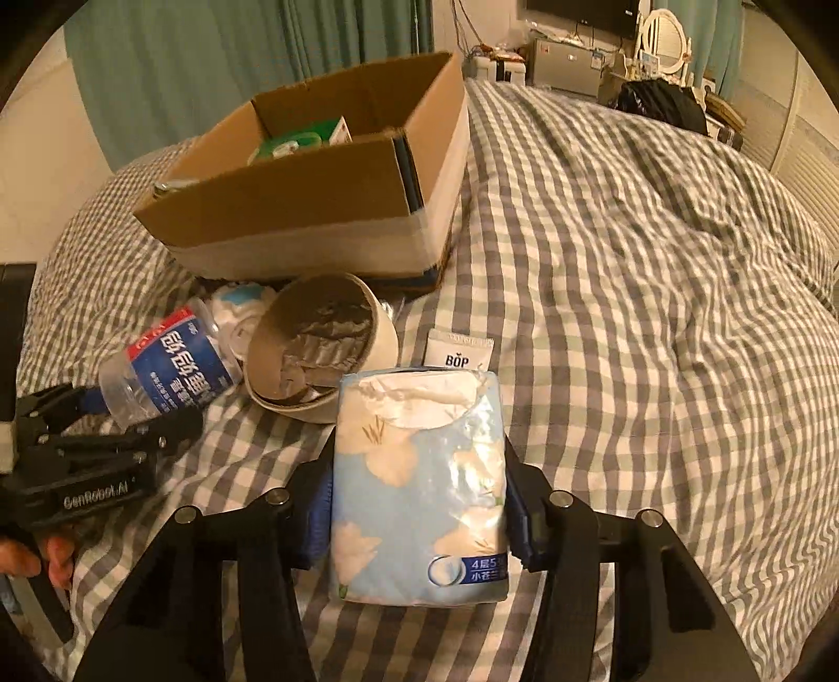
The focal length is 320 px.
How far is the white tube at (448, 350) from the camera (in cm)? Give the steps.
True size ≈ 3.3 cm
Edges: (426, 346), (490, 358)
Apparent size = √((490 − 426)² + (358 − 346)²) = 65 px
Depth = focal length × true size / apparent size = 320 × 3.3 / 65 = 16.2 cm
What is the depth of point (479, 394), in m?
0.096
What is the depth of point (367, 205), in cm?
13.7
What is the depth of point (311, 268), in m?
0.185
